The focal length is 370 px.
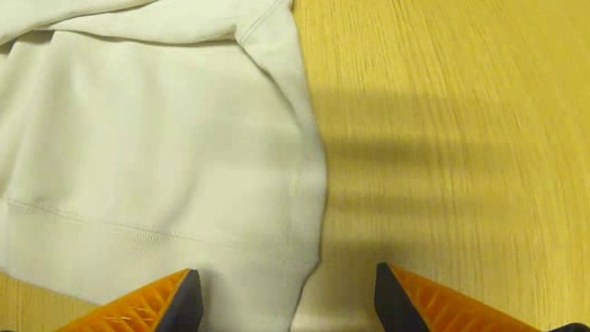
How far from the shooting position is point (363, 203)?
7.08 inches

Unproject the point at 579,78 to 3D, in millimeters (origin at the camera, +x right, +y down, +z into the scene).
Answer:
(215, -66, 204)

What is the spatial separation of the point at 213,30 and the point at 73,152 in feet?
0.418

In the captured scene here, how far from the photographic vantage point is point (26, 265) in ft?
0.550

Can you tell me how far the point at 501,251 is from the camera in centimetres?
16.3

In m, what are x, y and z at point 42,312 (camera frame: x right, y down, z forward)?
(-0.145, 0.103, 0.158)

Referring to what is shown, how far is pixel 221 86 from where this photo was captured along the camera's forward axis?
0.210 metres

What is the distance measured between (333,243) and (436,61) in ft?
0.477

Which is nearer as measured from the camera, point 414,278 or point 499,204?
point 414,278

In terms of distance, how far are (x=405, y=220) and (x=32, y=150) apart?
0.228 metres

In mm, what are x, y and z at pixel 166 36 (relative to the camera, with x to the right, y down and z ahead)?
(-89, -99, 223)

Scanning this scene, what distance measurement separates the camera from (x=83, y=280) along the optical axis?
166 millimetres

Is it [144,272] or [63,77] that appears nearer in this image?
[144,272]

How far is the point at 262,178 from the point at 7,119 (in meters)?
0.199

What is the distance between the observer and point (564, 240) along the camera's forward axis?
161 millimetres

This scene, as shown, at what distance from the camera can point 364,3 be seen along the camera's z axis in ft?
0.785

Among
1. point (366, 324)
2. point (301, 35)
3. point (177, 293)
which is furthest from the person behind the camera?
point (301, 35)

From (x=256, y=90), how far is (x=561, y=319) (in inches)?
9.25

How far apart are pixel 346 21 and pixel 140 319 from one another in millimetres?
231

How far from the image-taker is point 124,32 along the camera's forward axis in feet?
0.741

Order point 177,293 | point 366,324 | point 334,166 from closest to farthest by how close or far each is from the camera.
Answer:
point 177,293 < point 366,324 < point 334,166

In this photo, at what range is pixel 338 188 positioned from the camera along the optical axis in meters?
0.184
